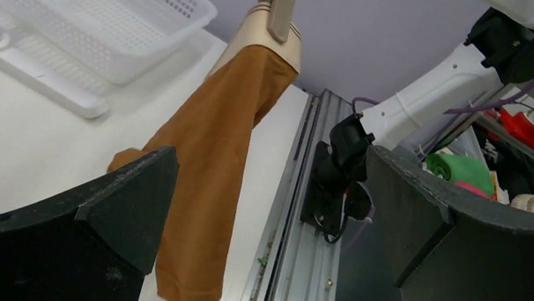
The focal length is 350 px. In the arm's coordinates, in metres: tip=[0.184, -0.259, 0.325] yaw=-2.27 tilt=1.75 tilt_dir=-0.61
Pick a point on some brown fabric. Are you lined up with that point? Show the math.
Brown fabric: at (208, 131)
Going straight down, the gripper lands at: (182, 280)
Gap right in the picture ~ -0.018 m (measured in the arm's xy plane; from this camera angle, the point appears right of the landing spot)
Gap up in the picture ~ 0.067 m
Picture right, in the arm's axes = (cos(yaw), sin(yaw)) = (cos(-2.27), sin(-2.27)) = (-0.644, -0.765)
Picture up, in the arm's axes = (-sin(yaw), cos(yaw)) = (0.765, -0.644)
Move = gap right * picture right + gap up * picture up = -0.018 * (-0.644, -0.765) + 0.067 * (0.765, -0.644) = (0.063, -0.029) m
New position = tip + move = (0.184, -0.259) + (0.063, -0.029) = (0.247, -0.288) m
Distance to move = sqrt(0.063**2 + (-0.029)**2) = 0.069 m
Lined up (within 0.02 m)? 0.069 >= 0.02, so no
